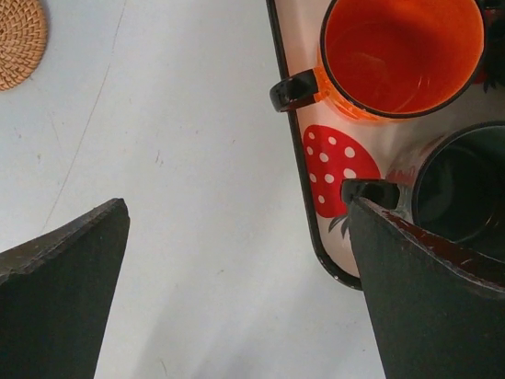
left or right the dark green cup at (503, 196) = right
end effector to the dark green cup at (503, 196) axial (centimetres) = 7.4
